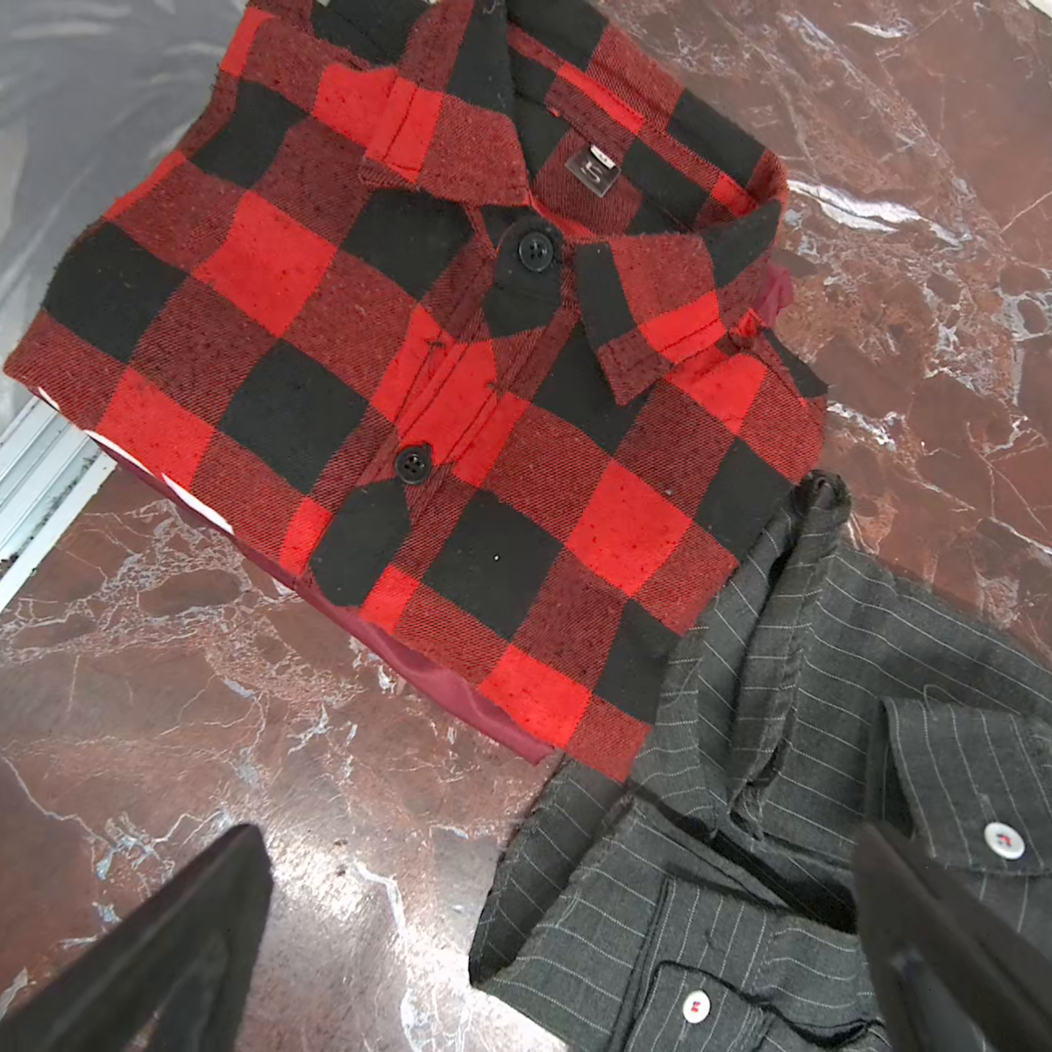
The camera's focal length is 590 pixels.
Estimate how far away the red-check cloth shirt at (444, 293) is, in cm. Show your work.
Real span ≈ 26.5 cm
Edge pixels: (191, 127), (772, 508)
Apparent span = sqrt((772 - 191)^2 + (508 - 127)^2) = 695 px
Depth = focal length * real span / apparent span = 590 * 26.5 / 695 = 22.5 cm
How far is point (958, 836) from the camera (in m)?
0.211
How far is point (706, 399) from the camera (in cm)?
23.5
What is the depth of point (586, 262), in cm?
21.2
